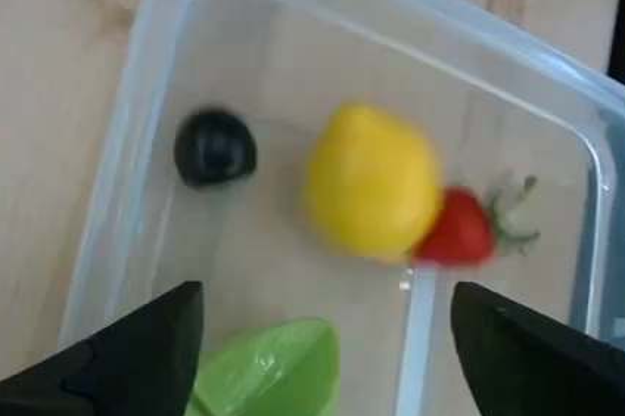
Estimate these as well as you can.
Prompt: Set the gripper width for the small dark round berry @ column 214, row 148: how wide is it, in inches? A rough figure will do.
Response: Probably around 1 in.

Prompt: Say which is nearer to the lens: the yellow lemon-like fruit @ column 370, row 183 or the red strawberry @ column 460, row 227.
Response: The yellow lemon-like fruit is closer to the camera.

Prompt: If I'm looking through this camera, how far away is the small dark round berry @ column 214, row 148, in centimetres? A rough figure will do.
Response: 14 cm.

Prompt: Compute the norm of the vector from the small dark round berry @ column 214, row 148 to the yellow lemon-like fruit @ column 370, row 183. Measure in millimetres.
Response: roughly 48 mm

